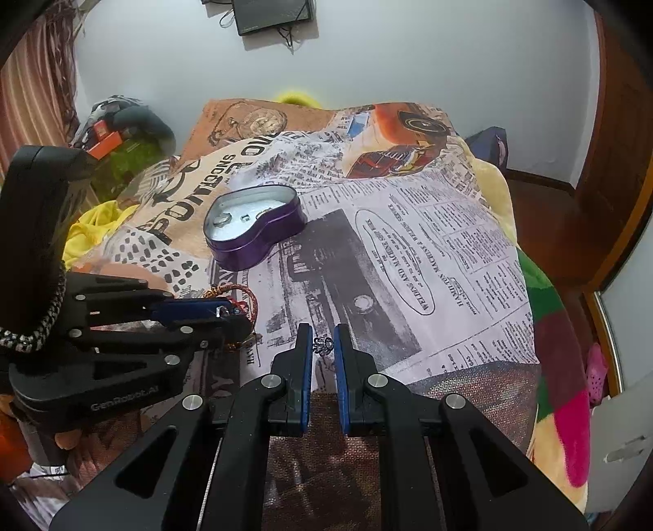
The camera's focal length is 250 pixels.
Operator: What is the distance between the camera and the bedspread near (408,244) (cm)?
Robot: The depth is 20.4 cm.
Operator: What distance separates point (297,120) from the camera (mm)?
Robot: The depth is 589 mm.
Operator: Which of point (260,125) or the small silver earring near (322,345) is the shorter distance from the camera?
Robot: The nearer one is the small silver earring near (322,345).
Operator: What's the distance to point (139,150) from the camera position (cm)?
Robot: Estimated at 123.3 cm.
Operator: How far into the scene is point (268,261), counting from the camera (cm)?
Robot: The depth is 22.1 cm.
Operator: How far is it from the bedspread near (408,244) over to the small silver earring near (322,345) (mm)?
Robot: Close to 113 mm.
